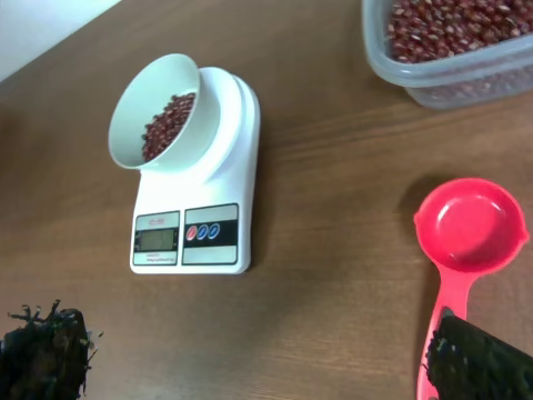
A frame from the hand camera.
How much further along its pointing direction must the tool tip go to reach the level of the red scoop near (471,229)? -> Approx. 5.1 inches.
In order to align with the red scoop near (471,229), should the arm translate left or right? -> Right.
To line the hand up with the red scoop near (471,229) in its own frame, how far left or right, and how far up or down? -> 5.2 inches to the right and 1.6 inches down.
